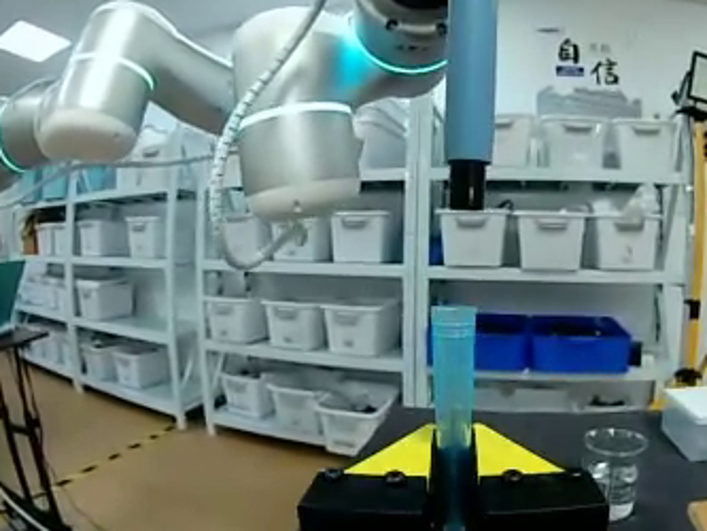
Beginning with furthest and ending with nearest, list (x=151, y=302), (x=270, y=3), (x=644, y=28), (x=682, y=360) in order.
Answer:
1. (x=151, y=302)
2. (x=270, y=3)
3. (x=644, y=28)
4. (x=682, y=360)

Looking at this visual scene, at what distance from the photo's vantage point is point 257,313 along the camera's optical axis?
2301mm

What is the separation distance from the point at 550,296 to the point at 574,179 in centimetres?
74.5

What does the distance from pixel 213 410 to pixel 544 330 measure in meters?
1.850

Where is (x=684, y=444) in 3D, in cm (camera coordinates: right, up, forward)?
(41.5, -24.1, 42.8)

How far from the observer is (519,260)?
1.773 meters

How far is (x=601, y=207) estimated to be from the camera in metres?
1.566

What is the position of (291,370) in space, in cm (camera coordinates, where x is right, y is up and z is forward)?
(-35.8, -57.7, 245.0)

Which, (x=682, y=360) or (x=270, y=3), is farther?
(x=270, y=3)

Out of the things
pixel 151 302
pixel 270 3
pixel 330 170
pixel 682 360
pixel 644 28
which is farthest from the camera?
pixel 151 302

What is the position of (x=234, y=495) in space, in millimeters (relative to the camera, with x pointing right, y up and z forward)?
(-558, -965, 1704)

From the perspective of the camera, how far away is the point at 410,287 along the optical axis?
191.1 centimetres

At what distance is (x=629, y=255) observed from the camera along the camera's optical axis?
152.4 centimetres

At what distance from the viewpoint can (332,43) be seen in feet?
1.099

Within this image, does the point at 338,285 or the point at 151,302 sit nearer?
the point at 338,285

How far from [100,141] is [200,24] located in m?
3.084

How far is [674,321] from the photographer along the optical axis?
1833mm

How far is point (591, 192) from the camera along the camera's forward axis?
192.7 centimetres

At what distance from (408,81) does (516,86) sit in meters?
2.168

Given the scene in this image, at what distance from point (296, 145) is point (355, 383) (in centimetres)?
202.0

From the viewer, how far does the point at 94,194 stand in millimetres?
2672

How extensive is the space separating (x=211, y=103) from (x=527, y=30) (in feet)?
7.560

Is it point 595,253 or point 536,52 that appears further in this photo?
point 536,52
